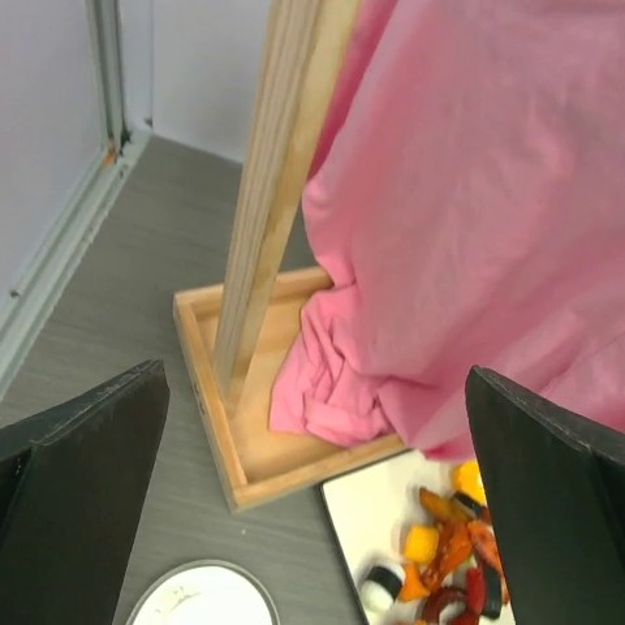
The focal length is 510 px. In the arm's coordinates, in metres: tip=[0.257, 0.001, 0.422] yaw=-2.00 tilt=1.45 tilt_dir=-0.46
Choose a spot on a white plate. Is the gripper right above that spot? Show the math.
White plate: at (373, 501)
Where the gripper would land: (205, 554)
Gap right in the image: about 0.166 m
Gap up in the image: about 0.055 m
Image right, in the arm's axes = (cos(yaw), sin(yaw)) = (cos(-2.00), sin(-2.00)) = (-0.416, -0.909)
Image up, in the arm's axes = (-sin(yaw), cos(yaw)) = (0.909, -0.416)
Move = gap right * image right + gap up * image up = 0.166 * (-0.416, -0.909) + 0.055 * (0.909, -0.416) = (-0.019, -0.174) m
Goal = tip + move = (0.257, 0.001) + (-0.019, -0.174) = (0.238, -0.173) m
Length of the move = sqrt((-0.019)^2 + (-0.174)^2) = 0.175 m
Lined up (within 0.02 m)? 0.175 >= 0.02, so no
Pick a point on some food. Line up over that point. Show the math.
Food: at (422, 537)
Where the gripper would land: (205, 554)
Gap right in the image: about 0.209 m
Gap up in the image: about 0.020 m
Image right, in the arm's axes = (cos(yaw), sin(yaw)) = (cos(-2.00), sin(-2.00)) = (-0.416, -0.909)
Image up, in the arm's axes = (-sin(yaw), cos(yaw)) = (0.909, -0.416)
Move = gap right * image right + gap up * image up = 0.209 * (-0.416, -0.909) + 0.020 * (0.909, -0.416) = (-0.069, -0.198) m
Goal = tip + move = (0.257, 0.001) + (-0.069, -0.198) = (0.188, -0.197) m
Length of the move = sqrt((-0.069)^2 + (-0.198)^2) = 0.210 m
Lined up before the move (within 0.02 m)? 0.210 >= 0.02, so no
